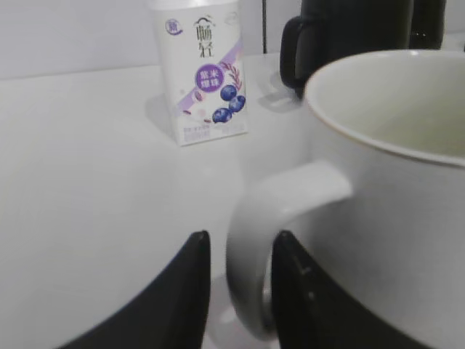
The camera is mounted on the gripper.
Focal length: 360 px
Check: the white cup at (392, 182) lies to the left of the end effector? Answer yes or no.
No
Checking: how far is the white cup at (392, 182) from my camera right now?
0.086 meters.
